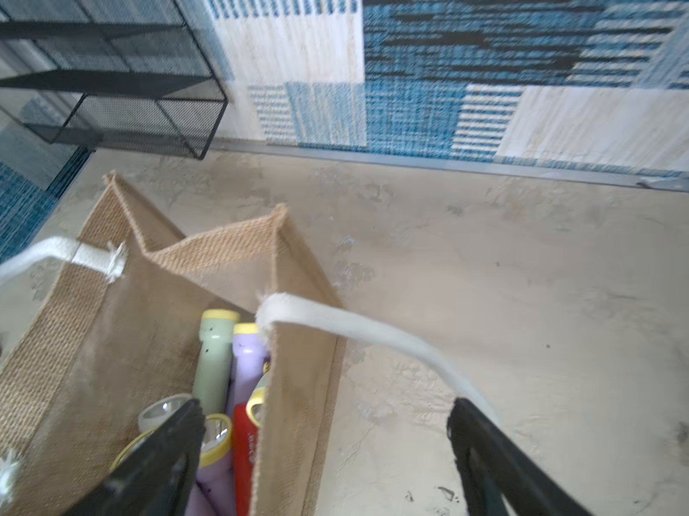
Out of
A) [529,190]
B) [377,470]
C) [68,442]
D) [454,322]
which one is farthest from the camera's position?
[529,190]

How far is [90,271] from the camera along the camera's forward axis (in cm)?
20.7

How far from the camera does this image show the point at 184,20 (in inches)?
15.67

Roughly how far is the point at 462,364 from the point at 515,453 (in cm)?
30.2

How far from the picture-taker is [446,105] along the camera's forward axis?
42.9cm

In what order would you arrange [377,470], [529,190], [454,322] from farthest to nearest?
[529,190] → [454,322] → [377,470]

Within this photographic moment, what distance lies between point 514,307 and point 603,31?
0.295m

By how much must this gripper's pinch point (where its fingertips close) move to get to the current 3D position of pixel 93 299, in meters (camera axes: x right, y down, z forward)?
(-0.186, -0.021, 0.113)

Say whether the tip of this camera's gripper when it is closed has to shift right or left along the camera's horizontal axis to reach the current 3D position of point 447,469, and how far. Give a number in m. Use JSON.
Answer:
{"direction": "right", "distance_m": 0.111}

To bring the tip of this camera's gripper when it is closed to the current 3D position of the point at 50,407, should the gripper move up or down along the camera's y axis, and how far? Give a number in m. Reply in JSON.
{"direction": "down", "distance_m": 0.044}

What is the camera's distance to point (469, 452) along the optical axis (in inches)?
3.45

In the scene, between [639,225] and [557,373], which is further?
[639,225]

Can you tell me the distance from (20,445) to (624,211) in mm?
648

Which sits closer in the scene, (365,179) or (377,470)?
(377,470)

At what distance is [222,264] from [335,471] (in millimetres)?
256

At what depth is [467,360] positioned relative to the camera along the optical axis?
1.159 feet

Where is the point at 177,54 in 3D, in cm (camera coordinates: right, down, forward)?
(-26.5, -30.0, 44.1)

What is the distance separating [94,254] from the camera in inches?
8.09

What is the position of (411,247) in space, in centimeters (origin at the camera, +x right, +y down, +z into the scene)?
(9.4, -1.4, 42.1)

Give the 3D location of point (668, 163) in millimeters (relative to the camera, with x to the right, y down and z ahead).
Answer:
(449, -123, 428)

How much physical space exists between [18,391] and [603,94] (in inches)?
24.55

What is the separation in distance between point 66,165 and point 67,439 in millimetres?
674

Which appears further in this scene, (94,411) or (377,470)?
(377,470)

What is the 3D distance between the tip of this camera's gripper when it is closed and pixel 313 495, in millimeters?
284

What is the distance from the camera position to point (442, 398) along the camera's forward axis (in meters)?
0.339

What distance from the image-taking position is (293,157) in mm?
519

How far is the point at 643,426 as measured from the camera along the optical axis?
0.312m
